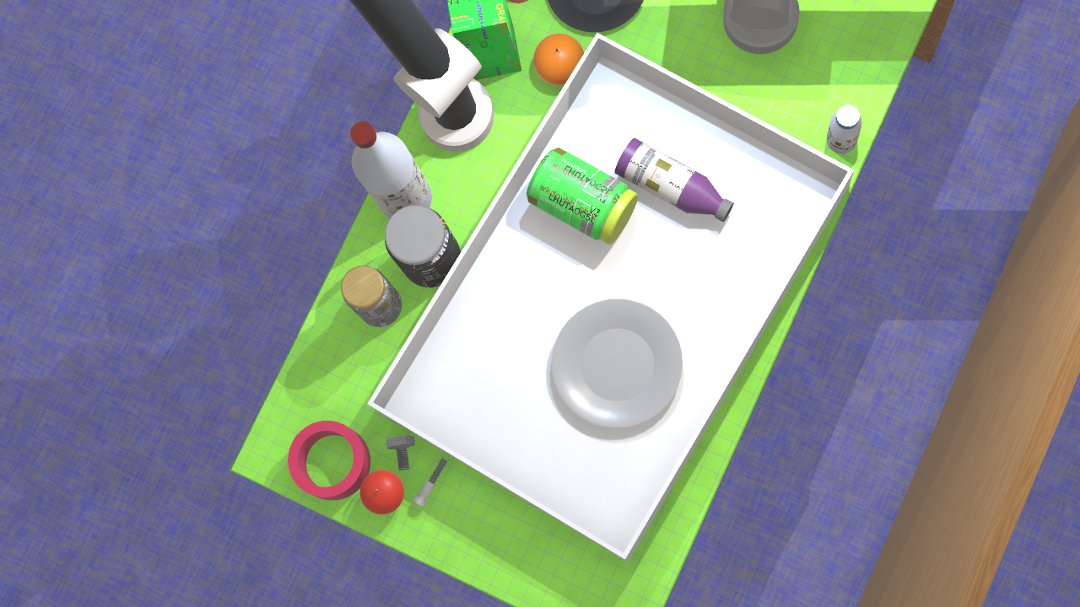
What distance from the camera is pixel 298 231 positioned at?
127.05 inches

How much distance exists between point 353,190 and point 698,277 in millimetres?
1145

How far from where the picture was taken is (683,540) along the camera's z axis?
86.46 inches

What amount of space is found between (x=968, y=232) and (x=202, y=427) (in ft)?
4.919

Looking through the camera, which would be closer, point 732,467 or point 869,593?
point 869,593

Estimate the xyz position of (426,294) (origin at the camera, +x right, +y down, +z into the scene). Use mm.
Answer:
(-158, -12, 2300)

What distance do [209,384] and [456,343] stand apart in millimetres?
1048

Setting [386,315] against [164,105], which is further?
[164,105]

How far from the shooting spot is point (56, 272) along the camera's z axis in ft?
10.692

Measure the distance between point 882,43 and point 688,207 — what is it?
370 mm

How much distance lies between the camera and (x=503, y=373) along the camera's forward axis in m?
2.264

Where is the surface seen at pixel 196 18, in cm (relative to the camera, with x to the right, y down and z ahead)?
(-69.7, -57.7, 334.1)

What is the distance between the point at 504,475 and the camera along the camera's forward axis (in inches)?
87.98

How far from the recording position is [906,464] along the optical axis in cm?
302.0

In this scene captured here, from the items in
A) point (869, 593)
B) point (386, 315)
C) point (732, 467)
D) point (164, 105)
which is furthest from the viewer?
point (164, 105)

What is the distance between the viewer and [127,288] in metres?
3.237

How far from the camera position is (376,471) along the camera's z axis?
7.269 ft
